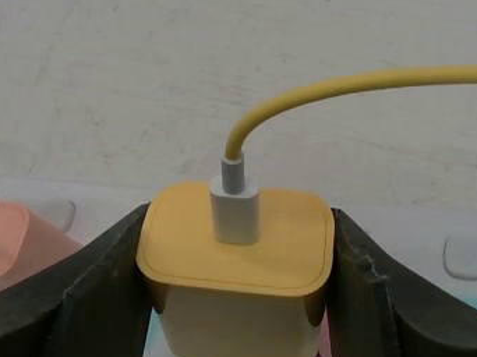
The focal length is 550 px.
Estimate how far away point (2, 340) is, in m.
0.06
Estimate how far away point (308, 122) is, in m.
0.27
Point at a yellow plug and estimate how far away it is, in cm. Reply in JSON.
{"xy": [240, 306], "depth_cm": 11.6}
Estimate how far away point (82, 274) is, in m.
0.10
